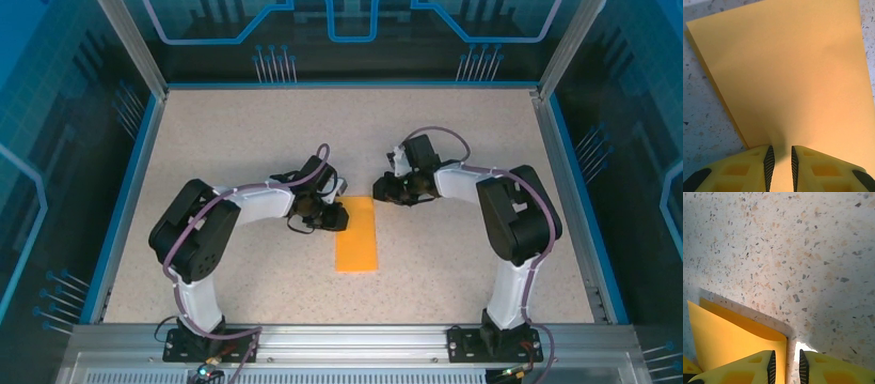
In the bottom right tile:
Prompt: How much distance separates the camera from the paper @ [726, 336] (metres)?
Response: approximately 0.139 m

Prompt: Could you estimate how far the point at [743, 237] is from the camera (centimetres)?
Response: approximately 12.4 cm

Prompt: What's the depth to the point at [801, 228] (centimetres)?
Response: approximately 9.7 cm

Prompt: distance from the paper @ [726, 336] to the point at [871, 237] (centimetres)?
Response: approximately 11.3 cm

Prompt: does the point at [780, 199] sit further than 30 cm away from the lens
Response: no

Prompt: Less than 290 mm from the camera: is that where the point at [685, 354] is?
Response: yes

